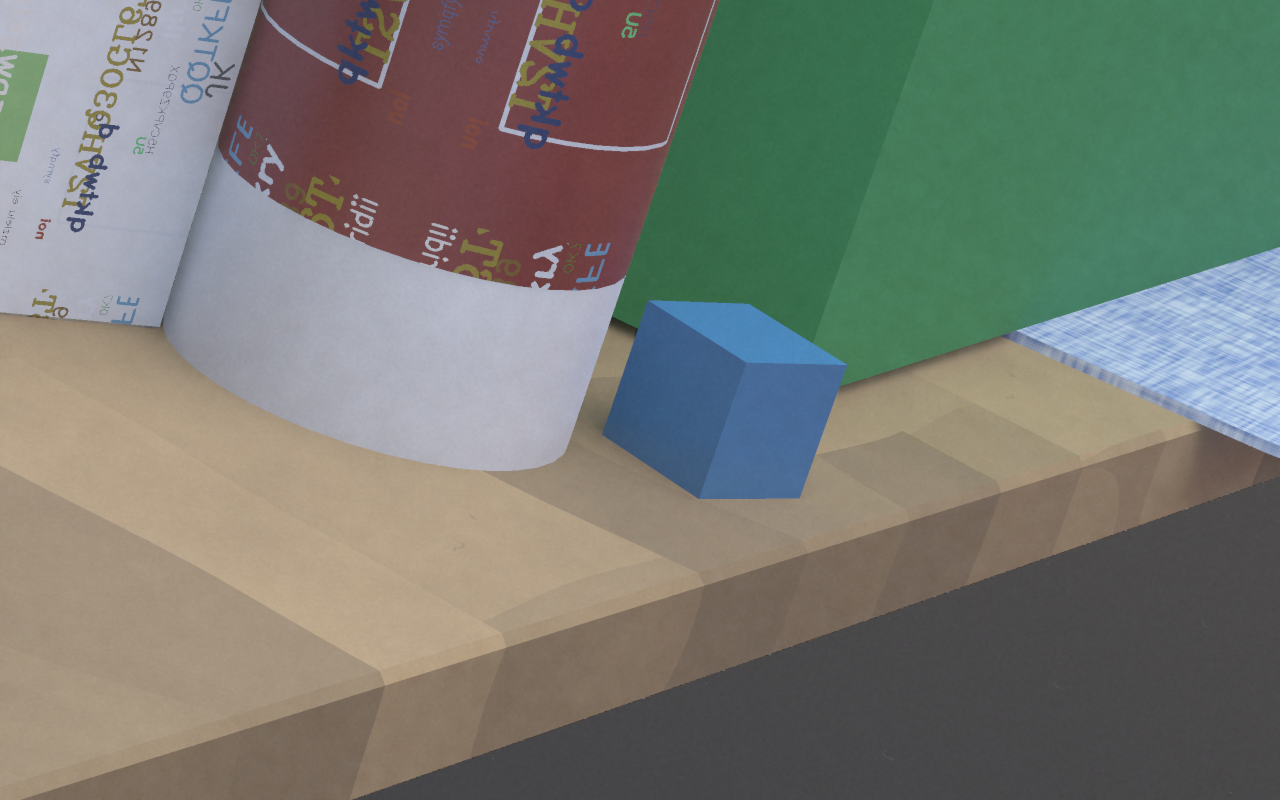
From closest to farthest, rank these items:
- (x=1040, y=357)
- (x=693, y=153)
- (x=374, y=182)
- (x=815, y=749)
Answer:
(x=374, y=182), (x=693, y=153), (x=1040, y=357), (x=815, y=749)

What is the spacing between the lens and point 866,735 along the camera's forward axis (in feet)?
11.289

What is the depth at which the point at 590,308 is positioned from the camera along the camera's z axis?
96.8 cm

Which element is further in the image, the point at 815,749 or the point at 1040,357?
the point at 815,749

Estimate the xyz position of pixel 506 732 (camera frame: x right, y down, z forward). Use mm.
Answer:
(-25, 62, 898)

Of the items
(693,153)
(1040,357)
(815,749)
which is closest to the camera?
(693,153)

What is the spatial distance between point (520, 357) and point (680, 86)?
63mm

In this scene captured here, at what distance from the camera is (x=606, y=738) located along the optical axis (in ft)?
10.733

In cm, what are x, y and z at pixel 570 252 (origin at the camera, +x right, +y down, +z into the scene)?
(-1.4, -2.9, 95.4)

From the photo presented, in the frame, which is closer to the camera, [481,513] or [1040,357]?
[481,513]

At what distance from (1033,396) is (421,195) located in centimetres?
25.4

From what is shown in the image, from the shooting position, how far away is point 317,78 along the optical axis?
3.094ft

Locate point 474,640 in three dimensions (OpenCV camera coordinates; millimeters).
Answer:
(-30, 44, 874)

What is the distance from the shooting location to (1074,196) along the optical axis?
1.185 metres

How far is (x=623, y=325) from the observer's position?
3.589 feet

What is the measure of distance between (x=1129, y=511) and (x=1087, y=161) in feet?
0.295

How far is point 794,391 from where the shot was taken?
999 millimetres

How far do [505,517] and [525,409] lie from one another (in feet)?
0.102

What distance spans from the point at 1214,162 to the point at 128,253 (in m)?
0.402

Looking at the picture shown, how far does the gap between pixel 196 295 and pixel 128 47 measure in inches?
2.13

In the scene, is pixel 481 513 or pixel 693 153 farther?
pixel 693 153

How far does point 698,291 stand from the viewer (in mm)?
1077

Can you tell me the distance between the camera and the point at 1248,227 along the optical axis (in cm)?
133.2
